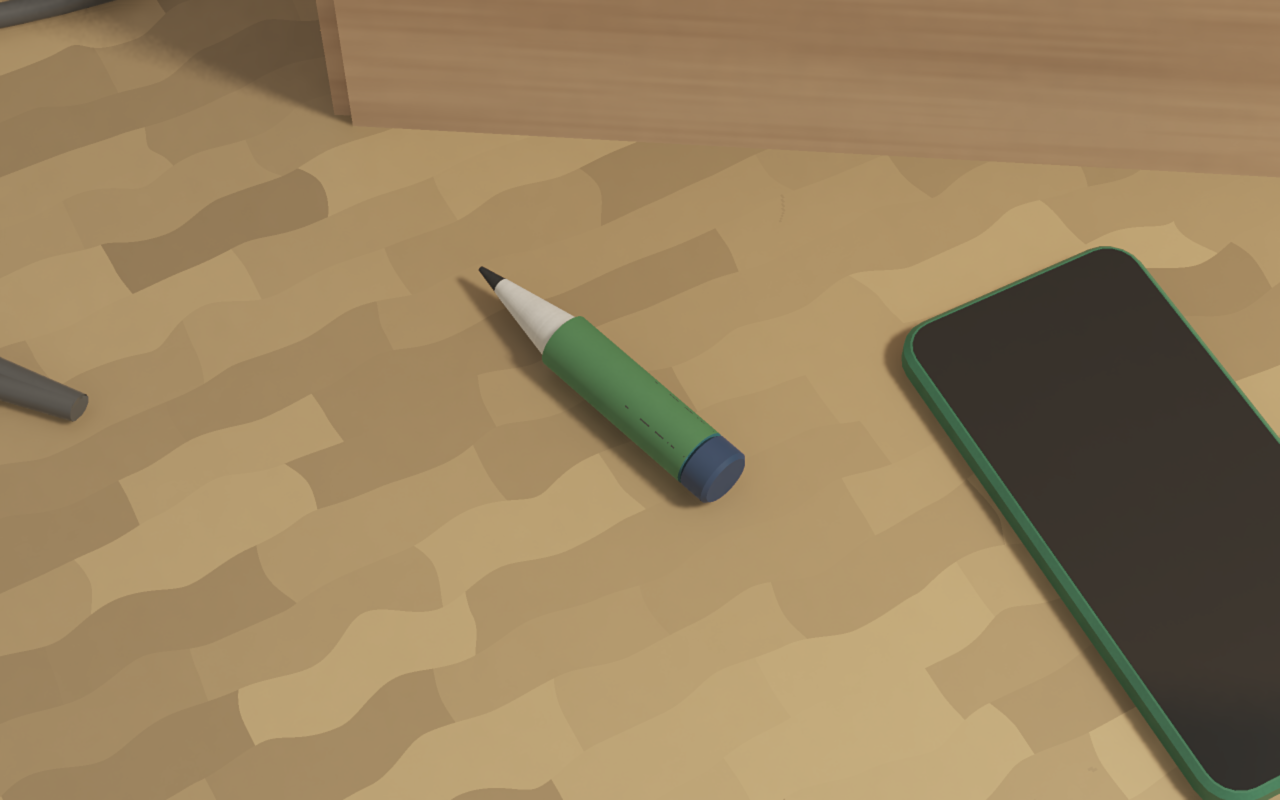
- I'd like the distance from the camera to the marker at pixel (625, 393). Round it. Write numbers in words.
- Fifty-four centimetres.
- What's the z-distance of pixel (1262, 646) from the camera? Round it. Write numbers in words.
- Fifty-one centimetres.
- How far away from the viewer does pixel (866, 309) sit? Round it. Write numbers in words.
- Fifty-seven centimetres.
